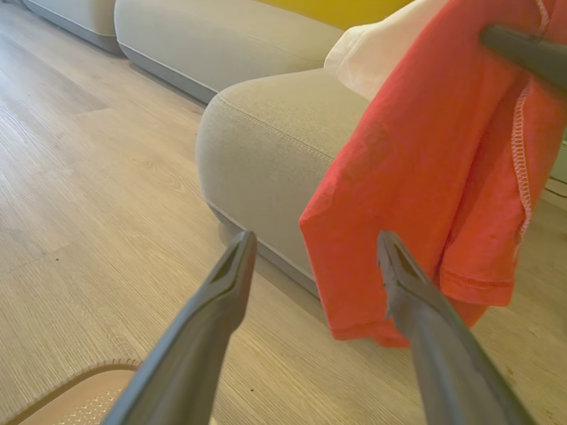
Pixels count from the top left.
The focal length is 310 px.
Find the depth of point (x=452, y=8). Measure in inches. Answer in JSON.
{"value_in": 6.2}

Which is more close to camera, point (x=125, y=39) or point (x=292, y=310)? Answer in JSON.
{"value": "point (x=292, y=310)"}

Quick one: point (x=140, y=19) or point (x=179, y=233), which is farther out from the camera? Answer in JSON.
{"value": "point (x=140, y=19)"}

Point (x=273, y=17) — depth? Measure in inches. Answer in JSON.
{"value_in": 47.5}

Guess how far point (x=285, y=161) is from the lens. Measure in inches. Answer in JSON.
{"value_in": 19.4}

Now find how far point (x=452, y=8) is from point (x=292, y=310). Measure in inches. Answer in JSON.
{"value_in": 22.8}

